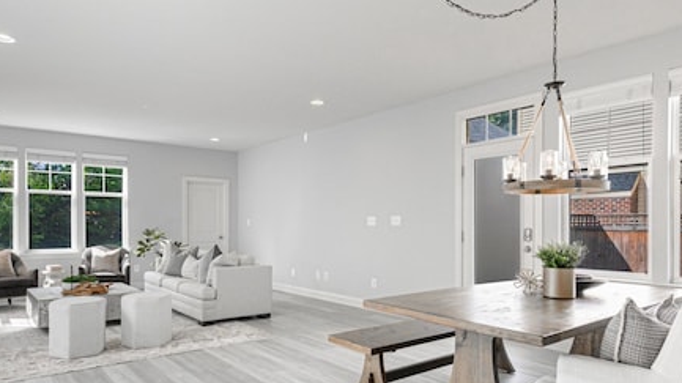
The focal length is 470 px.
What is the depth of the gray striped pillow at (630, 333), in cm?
199.9
